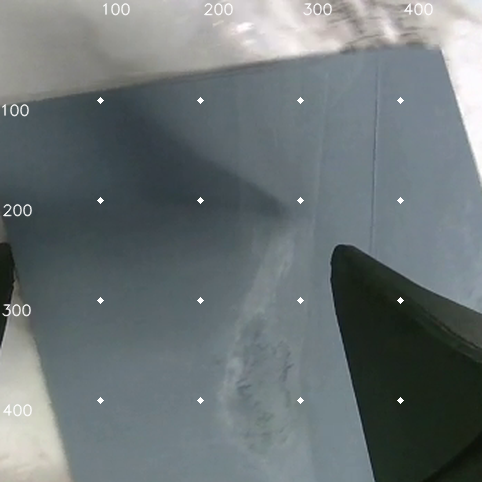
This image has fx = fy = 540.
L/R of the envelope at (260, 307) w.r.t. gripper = right
